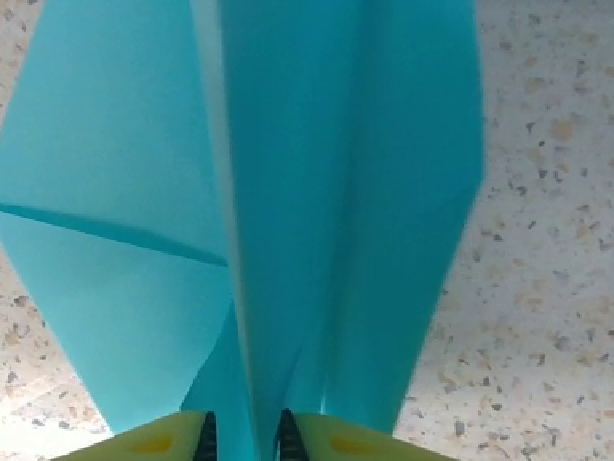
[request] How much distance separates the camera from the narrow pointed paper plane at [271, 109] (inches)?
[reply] The narrow pointed paper plane at [271, 109] is at a depth of 4.5 in.
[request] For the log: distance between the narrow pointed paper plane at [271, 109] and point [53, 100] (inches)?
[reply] The distance from the narrow pointed paper plane at [271, 109] to point [53, 100] is 1.8 in.
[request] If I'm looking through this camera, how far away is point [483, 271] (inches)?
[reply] Relative to the camera, point [483, 271] sits at a depth of 5.1 in.
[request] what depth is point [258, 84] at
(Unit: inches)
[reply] Measured from the camera, point [258, 84] is 4.5 in away.
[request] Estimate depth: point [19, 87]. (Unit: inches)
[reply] Measured from the camera, point [19, 87] is 4.8 in away.
